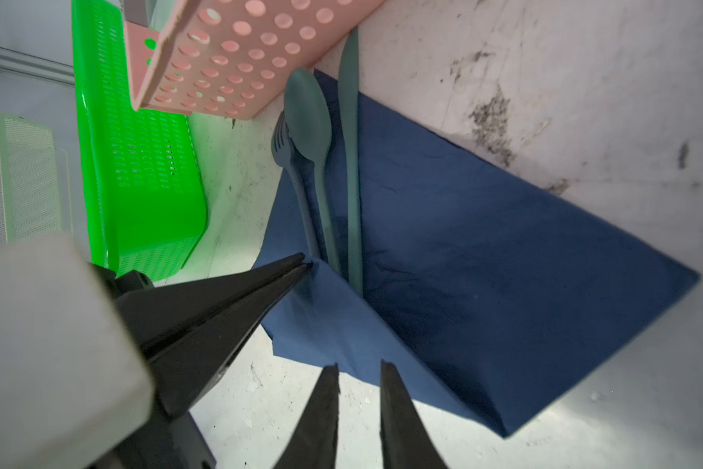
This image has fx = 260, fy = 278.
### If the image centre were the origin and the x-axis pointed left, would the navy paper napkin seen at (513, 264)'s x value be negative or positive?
negative

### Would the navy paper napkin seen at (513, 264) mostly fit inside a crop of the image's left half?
no

